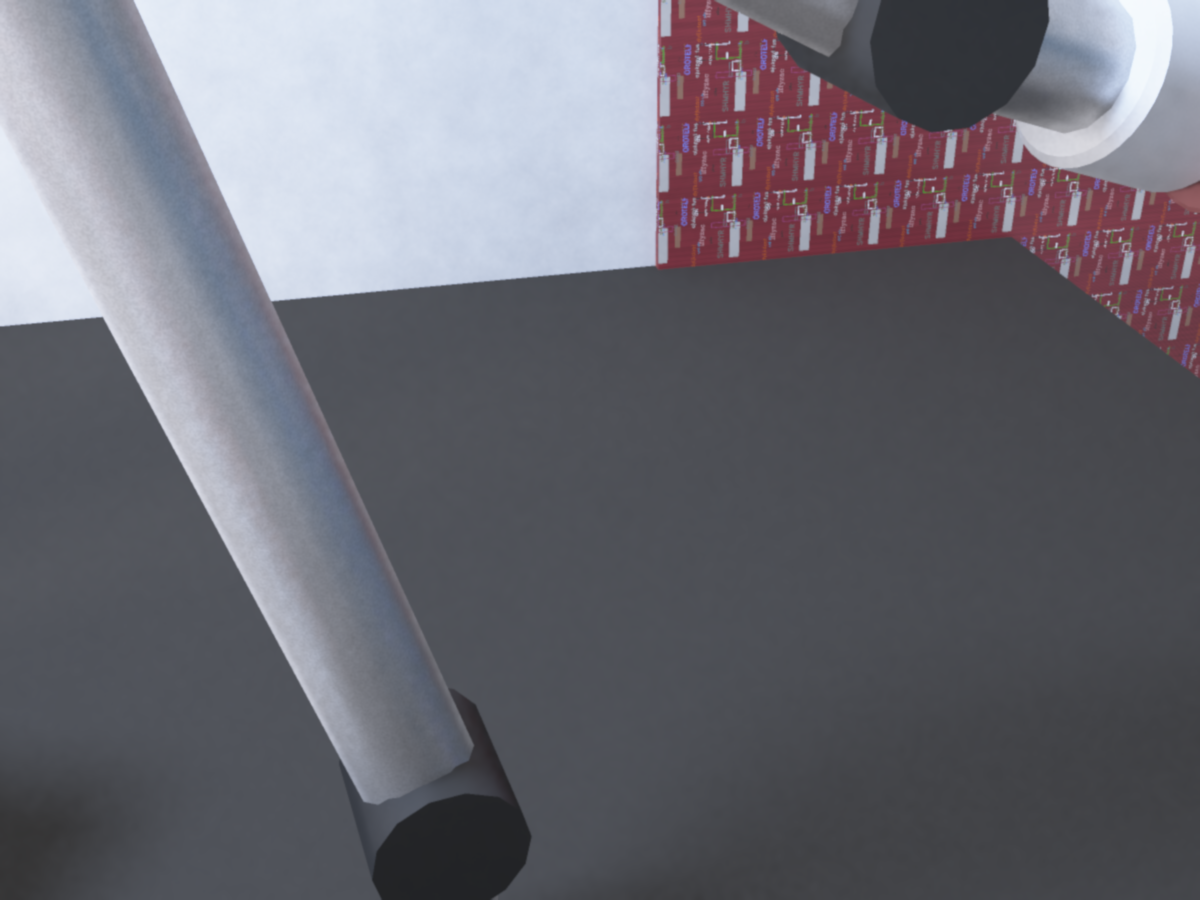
Pixel [30, 65]: less than 600 mm from camera? Return a boolean.
true
what depth is pixel [415, 858] at
(Unit: mm) Digits only.
459
Please compute the straight-line distance between pixel [415, 858] and pixel [324, 570]. (Unit: mm) Digits only.
114
